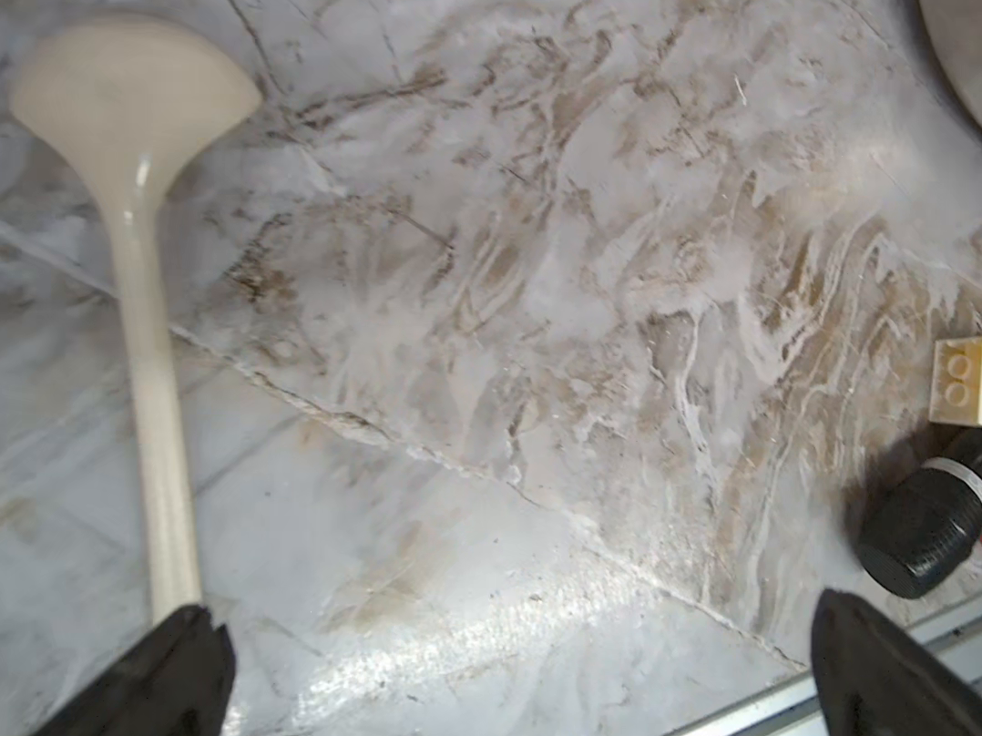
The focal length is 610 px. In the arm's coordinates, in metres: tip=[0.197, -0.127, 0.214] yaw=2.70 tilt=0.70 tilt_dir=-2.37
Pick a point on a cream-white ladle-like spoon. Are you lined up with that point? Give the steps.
Cream-white ladle-like spoon: at (127, 92)
Spot straight below the gripper: (399, 480)
Gap right in the image ≈ -0.114 m
Gap up in the image ≈ 0.147 m
Image right, in the arm's axes = (cos(yaw), sin(yaw)) = (cos(2.70), sin(2.70)) = (-0.904, 0.427)
Image up, in the arm's axes = (-sin(yaw), cos(yaw)) = (-0.427, -0.904)
Move = gap right · image right + gap up · image up = -0.114 · (-0.904, 0.427) + 0.147 · (-0.427, -0.904) = (0.040, -0.182) m
Target = tip + move = (0.197, -0.127) + (0.040, -0.182) = (0.237, -0.309) m
Distance to move = √(0.040² + (-0.182)²) = 0.186 m
Lined up (within 0.02 m)? 0.186 ≥ 0.02, so no
